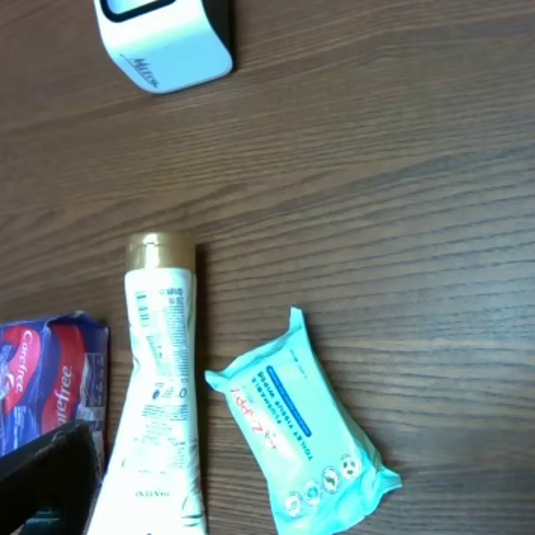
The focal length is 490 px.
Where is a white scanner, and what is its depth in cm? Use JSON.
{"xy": [165, 36], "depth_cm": 35.3}
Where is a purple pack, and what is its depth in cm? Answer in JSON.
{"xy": [21, 368], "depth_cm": 32.8}
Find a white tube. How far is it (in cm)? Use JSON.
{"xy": [148, 510], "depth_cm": 30.9}
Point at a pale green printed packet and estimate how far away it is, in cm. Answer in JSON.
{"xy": [329, 476], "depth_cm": 27.9}
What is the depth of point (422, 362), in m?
0.301
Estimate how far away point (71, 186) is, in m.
0.430
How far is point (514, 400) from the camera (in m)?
0.280
